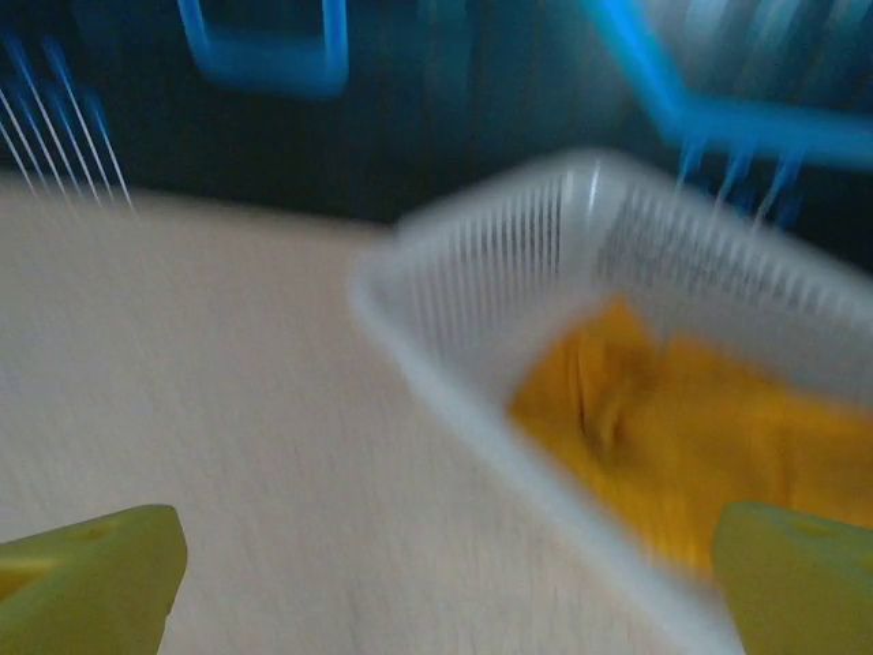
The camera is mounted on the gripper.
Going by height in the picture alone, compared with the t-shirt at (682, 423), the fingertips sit lower.
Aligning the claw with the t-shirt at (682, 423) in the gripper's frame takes 6 inches right and 5 inches down.
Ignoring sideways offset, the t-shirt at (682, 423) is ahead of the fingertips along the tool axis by 8 inches.
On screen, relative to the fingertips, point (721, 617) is lower.
